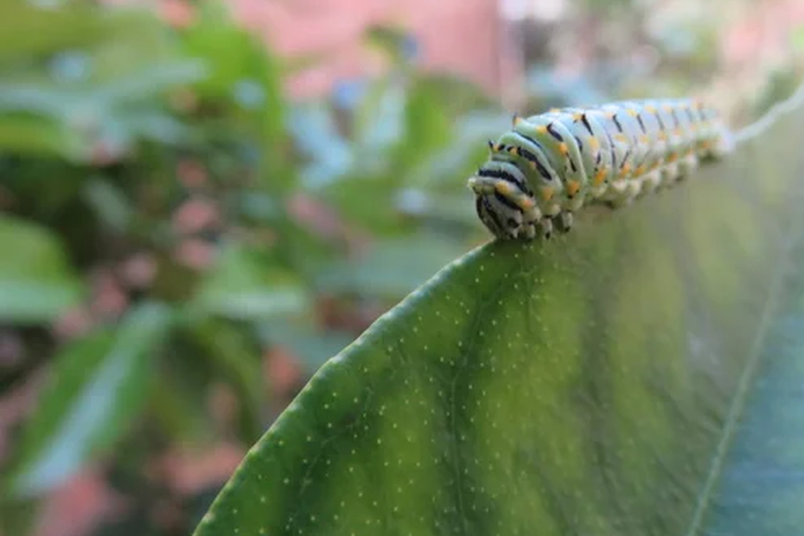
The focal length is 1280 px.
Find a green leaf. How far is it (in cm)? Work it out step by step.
Position in the image: (88, 399)
Opposite edges: (17, 494), (160, 305)
Size in the image = √((160 - 17)² + (494 - 305)²) = 237 px
Physical size ≈ 7.0 cm
Depth = focal length · physical size / size in the image = 1280 · 7.0 / 237 = 37.8 cm
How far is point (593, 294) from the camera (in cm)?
20.2
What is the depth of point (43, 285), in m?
0.361
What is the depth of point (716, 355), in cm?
21.5
